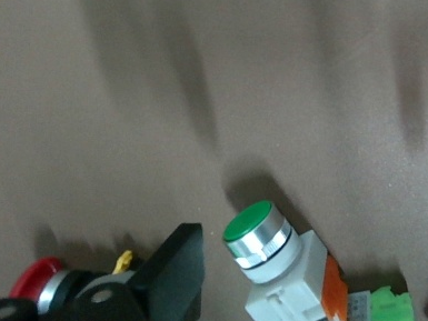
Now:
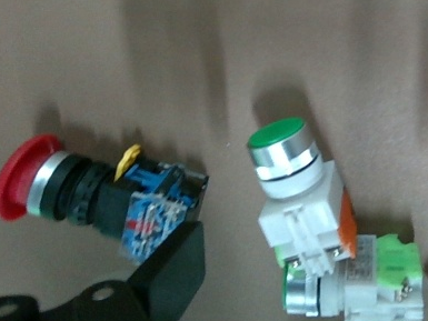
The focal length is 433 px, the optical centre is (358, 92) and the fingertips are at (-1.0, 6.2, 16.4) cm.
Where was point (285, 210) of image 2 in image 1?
[268, 294]
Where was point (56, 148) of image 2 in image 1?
[57, 267]
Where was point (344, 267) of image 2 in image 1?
out of view
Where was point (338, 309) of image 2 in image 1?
out of view
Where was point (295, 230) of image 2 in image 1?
[281, 311]
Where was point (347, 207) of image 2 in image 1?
[333, 271]
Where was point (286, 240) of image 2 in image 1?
out of view
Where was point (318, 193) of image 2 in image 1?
[296, 272]
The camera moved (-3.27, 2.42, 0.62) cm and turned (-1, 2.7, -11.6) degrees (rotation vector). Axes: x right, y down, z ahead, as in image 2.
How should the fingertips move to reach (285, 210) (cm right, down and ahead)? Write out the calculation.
Same point in image 1: (268, 294)
Lens distortion: small
Without the rotation = (268, 294) rotated by (1, -2.7, 11.6) degrees = (209, 263)
Parallax in x = 209 - 285 = -76 px
Pixels from centre = 209 - 358 = -149 px
Depth = (focal length * move right - pixels from centre * move ahead) / parallax = (433 * (-3.27) - (-149) * 0.62) / (-76) = (-1415.91 - (-92.38)) / (-76) = -1323.53 / (-76) = 17.4 cm
Right of the camera = (x - centre x) * depth / focal length = (285 - 358) * 17.4 / 433 = -2.9 cm
Down from the camera = (y - centre y) * depth / focal length = (210 - 92) * 17.4 / 433 = 4.7 cm
Offset = (right, down, depth) - fingertips = (-2.9, 4.7, 17.4) - (-1.0, 6.2, 16.4) = (-1.9, -1.5, 1.0) cm
Between the fingers? maybe
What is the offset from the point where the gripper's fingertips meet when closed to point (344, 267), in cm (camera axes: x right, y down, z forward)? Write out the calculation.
Same point in image 1: out of view, so can't triangulate
Depth by eye ~ 19.0 cm
Right of the camera = (x - centre x) * depth / focal length = (344 - 358) * 19.0 / 433 = -0.6 cm
Down from the camera = (y - centre y) * depth / focal length = (267 - 92) * 19.0 / 433 = 7.7 cm
Offset = (right, down, depth) - fingertips = (-0.6, 7.7, 19.0) - (-1.0, 6.2, 16.4) = (0.4, 1.5, 2.6) cm
Between the fingers? no
